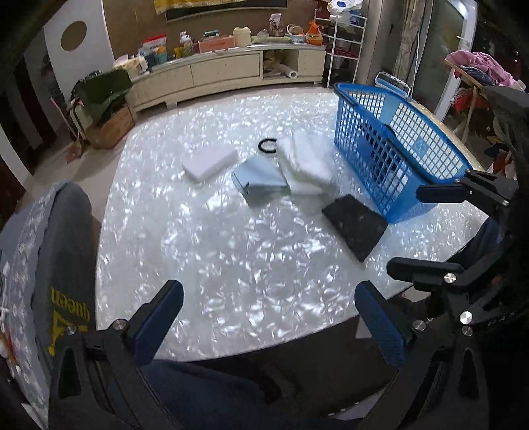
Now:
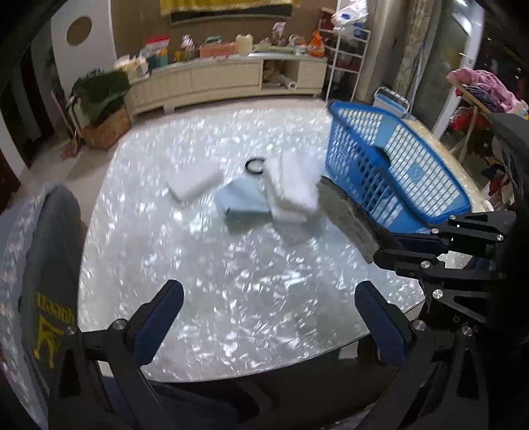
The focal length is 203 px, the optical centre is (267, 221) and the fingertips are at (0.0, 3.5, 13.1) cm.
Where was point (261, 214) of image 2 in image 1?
[279, 188]
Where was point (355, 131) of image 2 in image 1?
[361, 108]
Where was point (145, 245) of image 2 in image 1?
[165, 225]
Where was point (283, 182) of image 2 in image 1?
[298, 157]
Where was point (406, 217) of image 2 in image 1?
[416, 180]
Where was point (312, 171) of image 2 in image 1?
[323, 148]
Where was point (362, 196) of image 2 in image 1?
[372, 167]
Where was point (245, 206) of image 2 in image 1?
[263, 181]
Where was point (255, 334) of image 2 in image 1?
[280, 302]
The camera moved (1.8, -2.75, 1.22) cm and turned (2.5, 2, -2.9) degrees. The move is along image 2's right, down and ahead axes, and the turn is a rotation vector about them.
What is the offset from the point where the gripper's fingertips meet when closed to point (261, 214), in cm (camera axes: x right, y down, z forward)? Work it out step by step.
In image 1: (279, 188)
Lens distortion: small
Corrected for the turn = (279, 188) rotated by (-2.5, -2, 2.9) degrees = (273, 198)
Disparity in y = 198 - 214 = -16 px
Pixels from centre = 198 - 221 = -23 px
Depth = (focal length · move down - pixels from centre · move ahead) / disparity = (203 · (-2.75) - (-23) · 1.22) / (-16) = (-558.25 - (-28.06)) / (-16) = -530.19 / (-16) = 33.1 cm
Right of the camera = (x - centre x) · depth / focal length = (261 - 267) · 33.1 / 203 = -1.0 cm
Down from the camera = (y - centre y) · depth / focal length = (214 - 221) · 33.1 / 203 = -1.1 cm
Offset = (right, down, depth) - fingertips = (-1.0, -1.1, 33.1) - (0.0, 3.5, 13.1) = (-1.0, -4.6, 20.0) cm
Between the fingers? no
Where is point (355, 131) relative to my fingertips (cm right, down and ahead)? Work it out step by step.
In image 1: (361, 108)
Lens distortion: too large to triangulate
Estimated depth ≈ 24.2 cm
Right of the camera ≈ 12.2 cm
Down from the camera ≈ -12.4 cm
Offset = (right, down, depth) - fingertips = (12.2, -12.4, 24.2) - (0.0, 3.5, 13.1) = (12.2, -15.9, 11.1) cm
Between the fingers? no
